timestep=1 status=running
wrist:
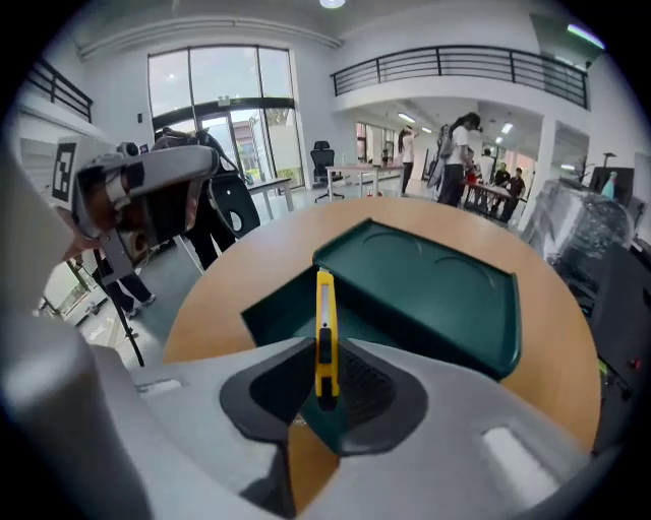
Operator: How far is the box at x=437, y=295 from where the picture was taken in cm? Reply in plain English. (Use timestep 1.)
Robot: The range from the camera to the box at x=437, y=295 is 13 cm.
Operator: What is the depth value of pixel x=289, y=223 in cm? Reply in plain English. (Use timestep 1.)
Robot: The z-distance from the camera to pixel x=289, y=223 is 48 cm.
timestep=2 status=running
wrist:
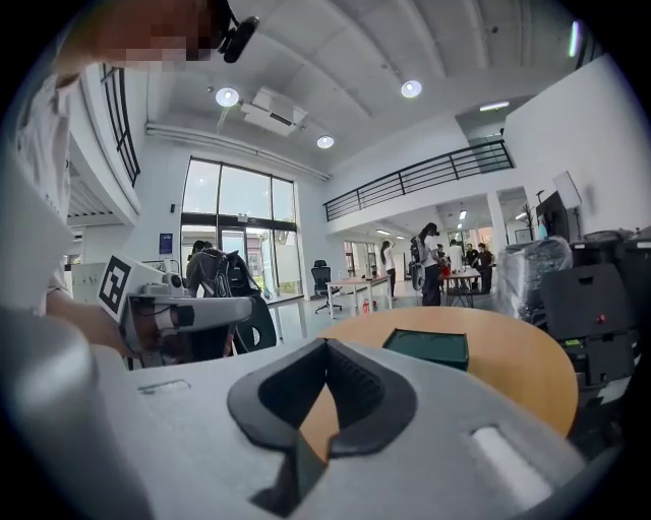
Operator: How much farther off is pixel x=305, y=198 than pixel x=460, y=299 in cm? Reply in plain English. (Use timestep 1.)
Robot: From the viewpoint, pixel x=305, y=198 is farther than pixel x=460, y=299 by approximately 334 cm.
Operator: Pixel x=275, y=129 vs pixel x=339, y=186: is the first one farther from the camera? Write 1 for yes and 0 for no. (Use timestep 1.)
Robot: 0
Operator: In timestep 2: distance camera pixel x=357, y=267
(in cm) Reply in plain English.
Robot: The estimated depth of pixel x=357, y=267 from the camera is 640 cm.
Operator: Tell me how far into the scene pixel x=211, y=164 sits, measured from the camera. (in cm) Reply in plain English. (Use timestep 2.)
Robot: The photo places pixel x=211, y=164 at a depth of 323 cm.
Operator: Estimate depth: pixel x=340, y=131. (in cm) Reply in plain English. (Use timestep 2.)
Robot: The distance from the camera to pixel x=340, y=131 is 426 cm.
